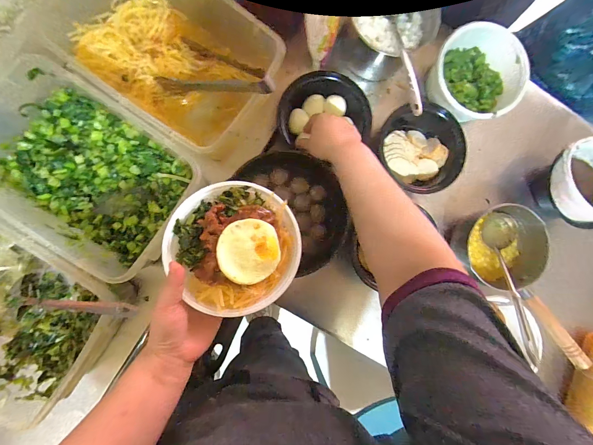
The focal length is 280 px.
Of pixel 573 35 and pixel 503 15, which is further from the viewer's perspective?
pixel 573 35

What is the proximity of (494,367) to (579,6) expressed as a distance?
107.1cm

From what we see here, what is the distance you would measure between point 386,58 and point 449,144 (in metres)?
0.202

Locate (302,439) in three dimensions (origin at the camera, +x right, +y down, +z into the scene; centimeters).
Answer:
(0.5, 18.2, 23.3)

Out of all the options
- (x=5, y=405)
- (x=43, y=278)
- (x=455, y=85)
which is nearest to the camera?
(x=5, y=405)

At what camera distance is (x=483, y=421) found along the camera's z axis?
0.173 m

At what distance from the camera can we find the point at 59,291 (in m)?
0.453

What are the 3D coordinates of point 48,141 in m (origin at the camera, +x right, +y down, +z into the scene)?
(-0.394, -0.128, 0.442)

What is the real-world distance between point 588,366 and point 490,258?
217 millimetres

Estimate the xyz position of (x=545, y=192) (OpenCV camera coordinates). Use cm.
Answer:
(50.8, -6.2, 56.7)

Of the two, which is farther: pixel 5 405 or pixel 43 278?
pixel 43 278

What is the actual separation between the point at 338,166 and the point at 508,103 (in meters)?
0.408

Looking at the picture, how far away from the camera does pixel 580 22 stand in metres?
0.738

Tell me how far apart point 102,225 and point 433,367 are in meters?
0.481

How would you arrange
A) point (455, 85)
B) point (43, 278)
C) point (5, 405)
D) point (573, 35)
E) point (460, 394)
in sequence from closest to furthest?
point (460, 394) < point (5, 405) < point (43, 278) < point (455, 85) < point (573, 35)

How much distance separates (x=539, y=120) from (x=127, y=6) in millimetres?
854

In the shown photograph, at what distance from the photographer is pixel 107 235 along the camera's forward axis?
17.28 inches

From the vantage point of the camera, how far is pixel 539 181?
57.9 cm

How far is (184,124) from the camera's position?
48.5 centimetres

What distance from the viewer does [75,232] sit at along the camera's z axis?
16.53 inches

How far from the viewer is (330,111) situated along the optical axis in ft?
1.692

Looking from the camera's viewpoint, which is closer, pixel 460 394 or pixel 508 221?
pixel 460 394

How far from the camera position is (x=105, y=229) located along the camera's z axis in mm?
440
